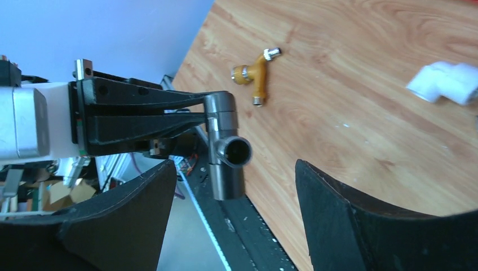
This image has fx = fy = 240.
- Suppose you drive the end effector forward by 3 in. Would you still come up short of the white elbow fitting?
- Yep
- Does the white elbow fitting lie on the left-hand or right-hand side of the gripper? Tell me briefly.
- Right, judging by the image.
